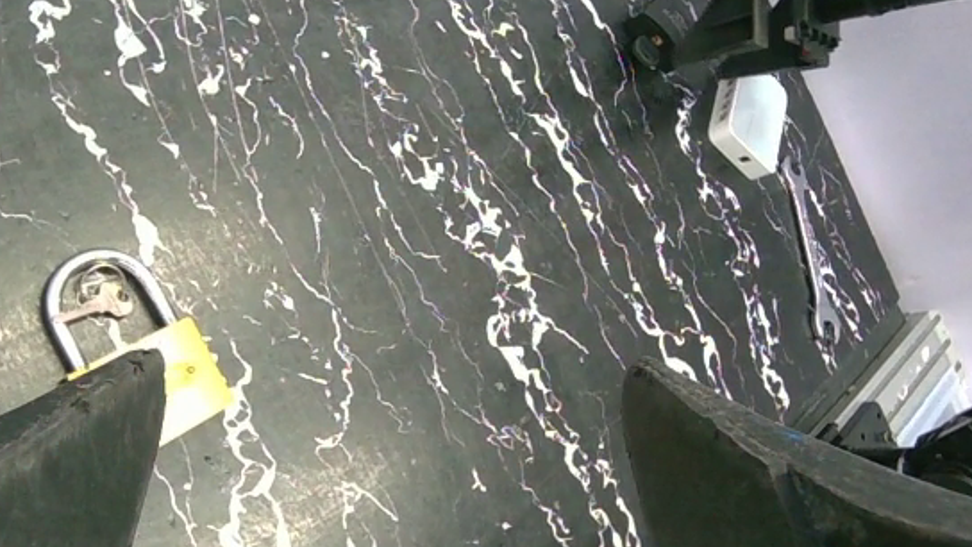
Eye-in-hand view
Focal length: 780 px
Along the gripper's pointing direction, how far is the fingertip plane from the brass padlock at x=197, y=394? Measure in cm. Around 11.7 centimeters.
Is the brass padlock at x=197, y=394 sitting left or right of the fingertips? Left.
